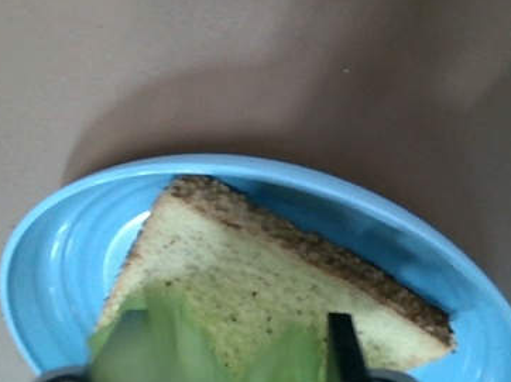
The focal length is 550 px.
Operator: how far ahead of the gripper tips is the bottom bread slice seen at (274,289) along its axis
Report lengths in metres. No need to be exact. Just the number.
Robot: 0.02
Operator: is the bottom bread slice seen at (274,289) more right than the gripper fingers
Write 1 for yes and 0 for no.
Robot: 1
